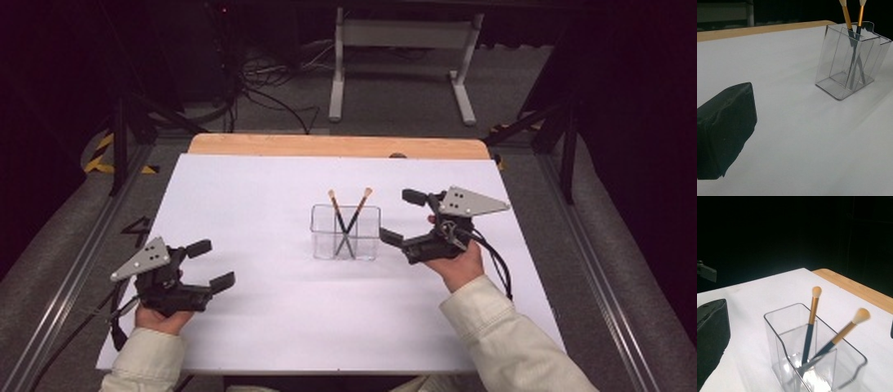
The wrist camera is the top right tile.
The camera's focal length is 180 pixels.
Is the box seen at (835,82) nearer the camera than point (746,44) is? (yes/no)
Yes
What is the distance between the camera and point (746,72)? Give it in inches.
12.6 in
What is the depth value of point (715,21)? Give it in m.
1.708 m
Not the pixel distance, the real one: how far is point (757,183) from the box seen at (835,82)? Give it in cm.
17.6 cm
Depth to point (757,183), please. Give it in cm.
17.0 cm
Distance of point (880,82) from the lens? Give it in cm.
34.7 cm
